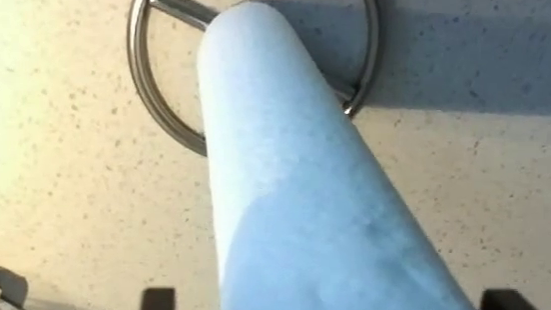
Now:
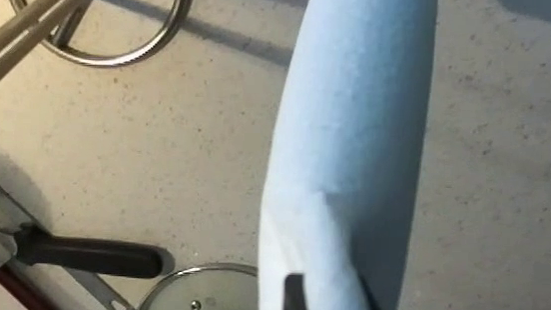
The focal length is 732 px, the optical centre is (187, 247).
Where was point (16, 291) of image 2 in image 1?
out of view
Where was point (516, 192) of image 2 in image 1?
out of view
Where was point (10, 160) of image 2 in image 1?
out of view
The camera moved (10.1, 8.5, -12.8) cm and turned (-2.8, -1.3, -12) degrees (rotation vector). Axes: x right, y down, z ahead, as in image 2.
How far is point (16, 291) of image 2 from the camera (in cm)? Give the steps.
Same point in image 1: out of view, so can't triangulate
Depth by eye ≈ 67.3 cm
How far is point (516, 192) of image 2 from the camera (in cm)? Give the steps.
Same point in image 1: out of view, so can't triangulate
Depth by eye ≈ 57.1 cm
